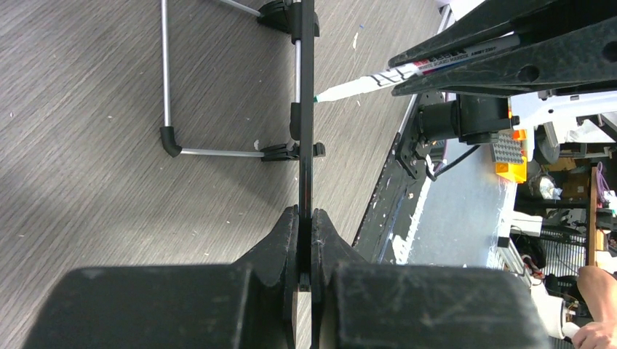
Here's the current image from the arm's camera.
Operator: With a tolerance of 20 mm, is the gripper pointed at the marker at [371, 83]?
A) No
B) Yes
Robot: A
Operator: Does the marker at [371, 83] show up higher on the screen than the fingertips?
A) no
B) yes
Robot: B
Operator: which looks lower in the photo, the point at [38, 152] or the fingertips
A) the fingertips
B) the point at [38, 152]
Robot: A
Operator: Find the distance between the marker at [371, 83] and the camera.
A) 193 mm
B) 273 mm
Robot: A
